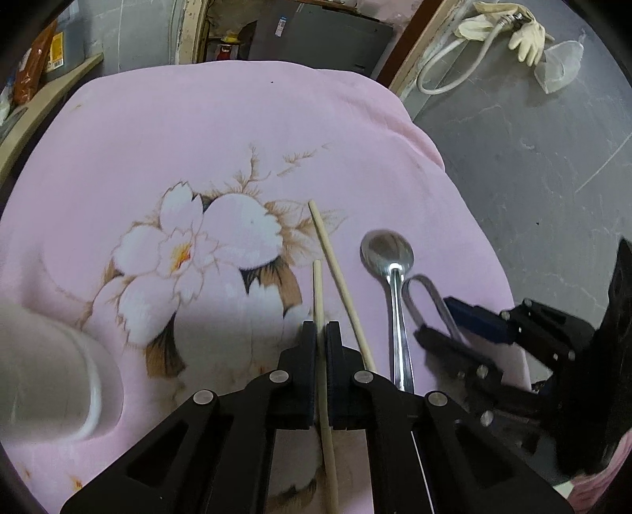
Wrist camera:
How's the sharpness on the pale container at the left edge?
Blurry, out of focus.

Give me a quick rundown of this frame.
A black gripper is over a cloth-covered surface with two thin wooden sticks and a spoon, with a blurry white container at left, a second black gripper at right and a grey floor behind.

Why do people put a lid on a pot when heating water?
It traps heat and steam, so the water boils faster.

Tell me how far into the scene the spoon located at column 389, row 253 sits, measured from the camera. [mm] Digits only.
155

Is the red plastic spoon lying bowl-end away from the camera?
It's shiny silver metal, not red plastic.

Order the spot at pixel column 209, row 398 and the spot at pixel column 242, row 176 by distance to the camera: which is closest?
spot at pixel column 209, row 398

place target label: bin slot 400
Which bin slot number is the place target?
The place target is bin slot 400.

